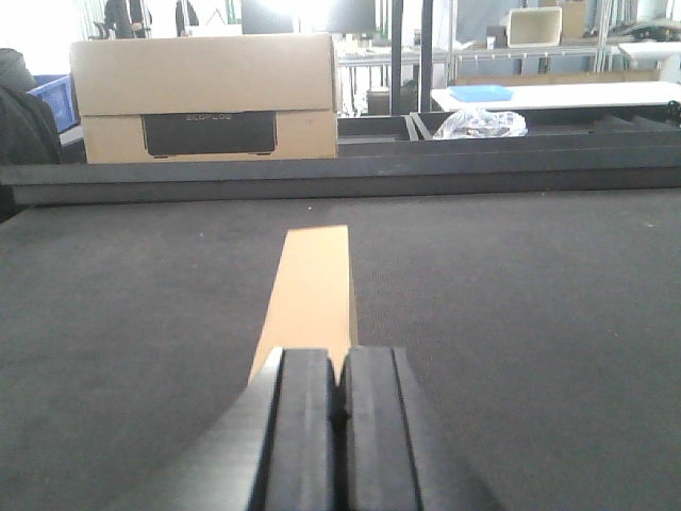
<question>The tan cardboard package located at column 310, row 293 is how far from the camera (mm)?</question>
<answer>362 millimetres</answer>
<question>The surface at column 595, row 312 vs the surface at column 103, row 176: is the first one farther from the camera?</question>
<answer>nope</answer>
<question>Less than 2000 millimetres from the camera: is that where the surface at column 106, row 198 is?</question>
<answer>yep</answer>
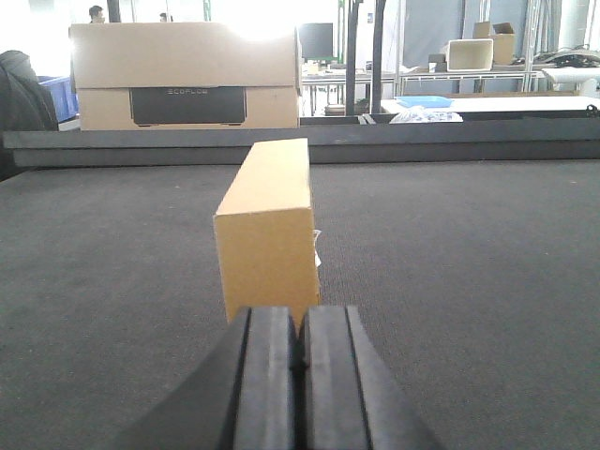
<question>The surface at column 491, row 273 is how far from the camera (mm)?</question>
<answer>501 millimetres</answer>
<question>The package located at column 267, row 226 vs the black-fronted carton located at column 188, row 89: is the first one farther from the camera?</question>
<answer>nope</answer>
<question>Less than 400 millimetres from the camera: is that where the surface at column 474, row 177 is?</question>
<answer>nope</answer>
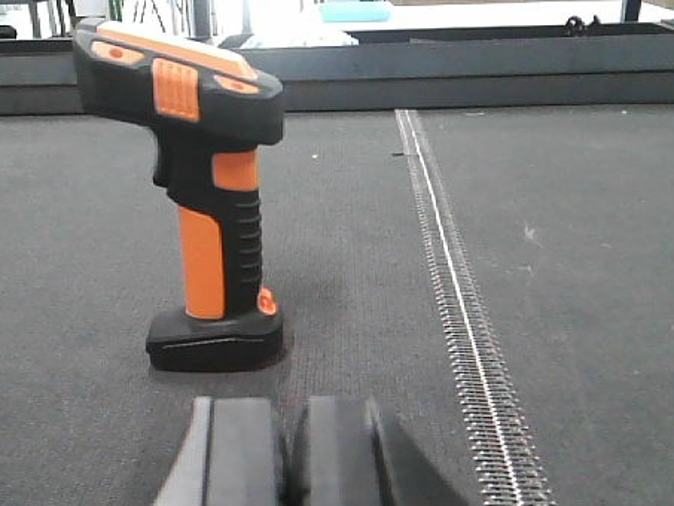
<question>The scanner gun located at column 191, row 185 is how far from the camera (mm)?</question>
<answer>375 millimetres</answer>
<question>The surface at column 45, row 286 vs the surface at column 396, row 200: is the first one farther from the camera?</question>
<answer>nope</answer>
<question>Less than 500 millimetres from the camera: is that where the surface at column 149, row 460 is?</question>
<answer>yep</answer>
